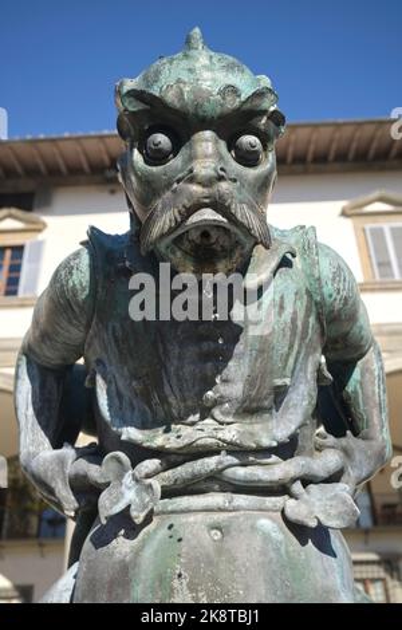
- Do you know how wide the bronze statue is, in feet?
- 2.1 feet
